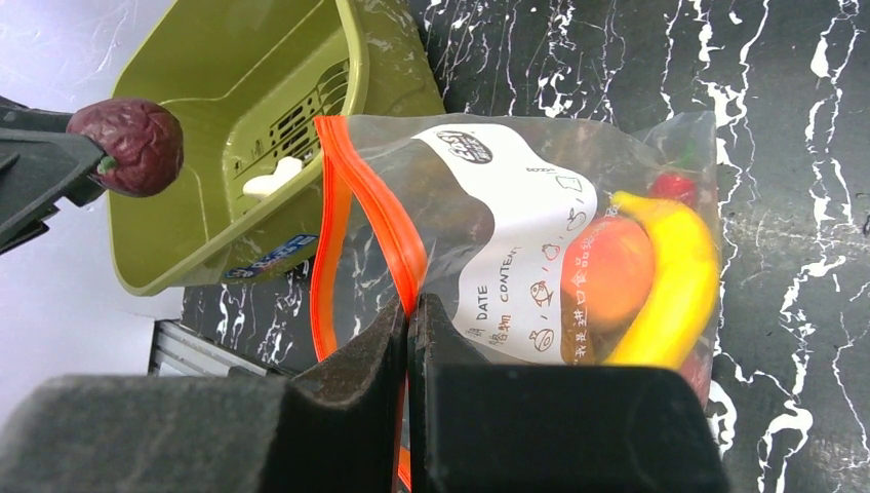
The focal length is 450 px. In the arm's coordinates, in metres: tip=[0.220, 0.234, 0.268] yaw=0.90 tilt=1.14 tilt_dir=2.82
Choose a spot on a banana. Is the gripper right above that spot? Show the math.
Banana: pixel (669, 324)
Spot straight below the gripper: (605, 308)
Gap right in the image: about 0.056 m
Gap up in the image: about -0.010 m
Image right, in the arm's axes = (cos(yaw), sin(yaw)) = (cos(0.90), sin(0.90)) = (0.622, 0.783)
Image up, in the arm's axes = (-sin(yaw), cos(yaw)) = (-0.783, 0.622)
Move = gap right * image right + gap up * image up = 0.056 * (0.622, 0.783) + (-0.010) * (-0.783, 0.622) = (0.043, 0.038) m
Target = tip + move = (0.220, 0.234) + (0.043, 0.038) = (0.263, 0.272) m
Length of the move = sqrt(0.043^2 + 0.038^2) = 0.057 m
Lined up (within 0.02 m)? 0.057 >= 0.02, so no
